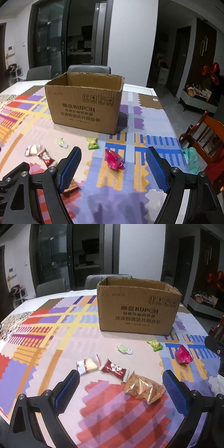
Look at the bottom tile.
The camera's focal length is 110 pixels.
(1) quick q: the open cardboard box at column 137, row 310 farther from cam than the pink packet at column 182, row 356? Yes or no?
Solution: Yes
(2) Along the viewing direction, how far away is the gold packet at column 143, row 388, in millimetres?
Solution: 170 mm
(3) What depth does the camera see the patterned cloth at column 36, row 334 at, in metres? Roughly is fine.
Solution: 0.36 m
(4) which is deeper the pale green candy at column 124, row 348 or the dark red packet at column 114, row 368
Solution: The pale green candy
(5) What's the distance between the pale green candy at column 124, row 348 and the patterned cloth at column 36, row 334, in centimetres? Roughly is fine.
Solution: 36 cm
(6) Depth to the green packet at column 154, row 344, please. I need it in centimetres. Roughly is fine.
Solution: 28 cm
